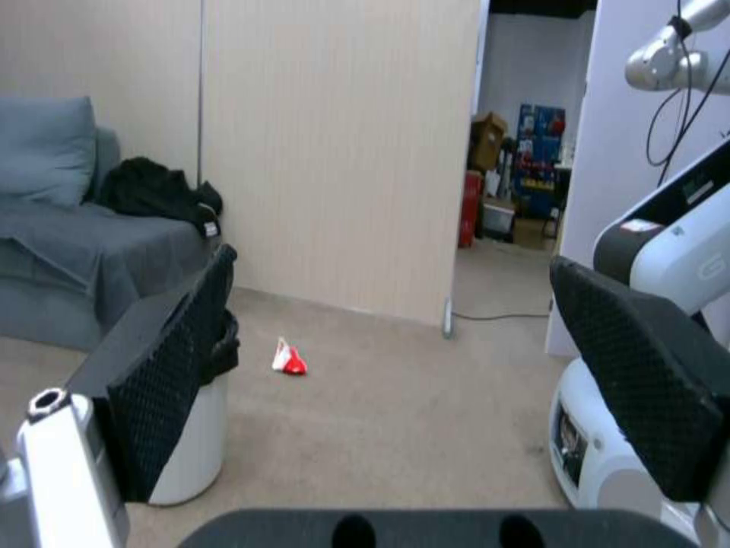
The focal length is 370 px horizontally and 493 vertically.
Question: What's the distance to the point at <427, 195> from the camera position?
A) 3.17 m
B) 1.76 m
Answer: B

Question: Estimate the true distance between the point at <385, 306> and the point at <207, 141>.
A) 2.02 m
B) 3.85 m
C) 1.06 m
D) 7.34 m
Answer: C

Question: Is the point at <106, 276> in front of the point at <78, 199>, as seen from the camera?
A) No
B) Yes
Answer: B

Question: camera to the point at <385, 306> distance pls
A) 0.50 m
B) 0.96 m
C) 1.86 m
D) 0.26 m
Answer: C

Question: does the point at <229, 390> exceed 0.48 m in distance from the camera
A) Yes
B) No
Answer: A

